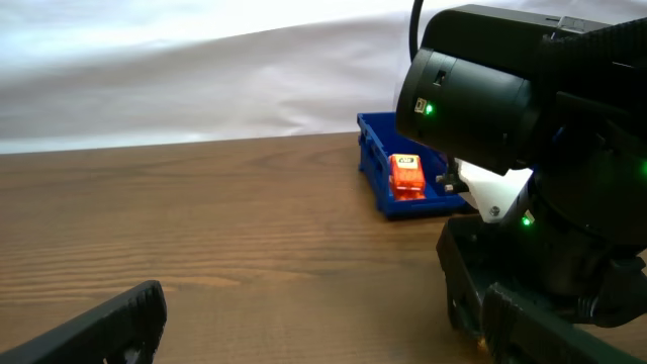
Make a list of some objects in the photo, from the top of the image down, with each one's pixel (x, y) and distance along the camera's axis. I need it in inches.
1. blue plastic basket: [378, 138]; 19.7 in
2. orange package: [407, 181]; 15.8 in

